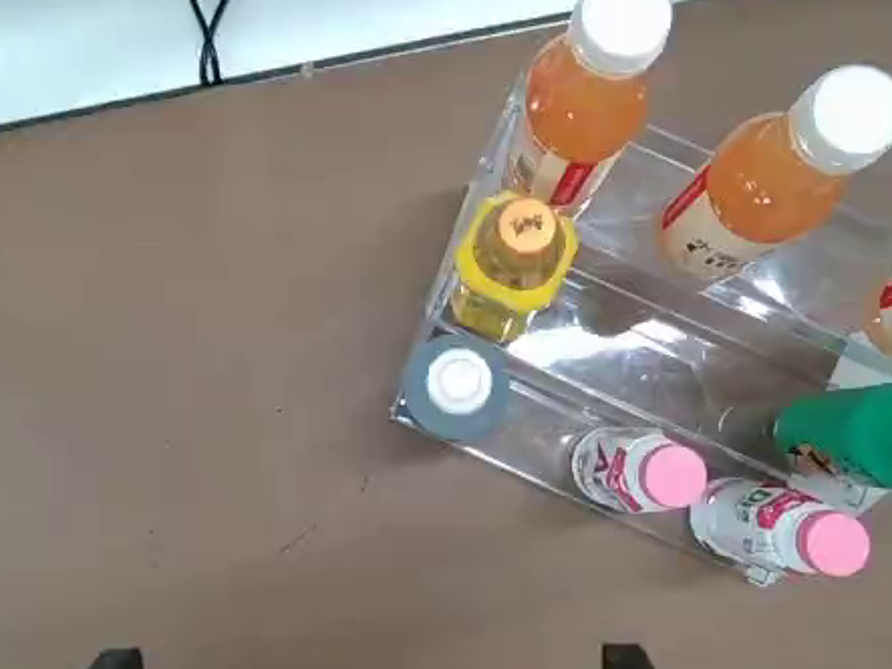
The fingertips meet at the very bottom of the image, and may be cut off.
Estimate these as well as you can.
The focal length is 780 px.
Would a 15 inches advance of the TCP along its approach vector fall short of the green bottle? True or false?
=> False.
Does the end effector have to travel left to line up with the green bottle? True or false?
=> False.
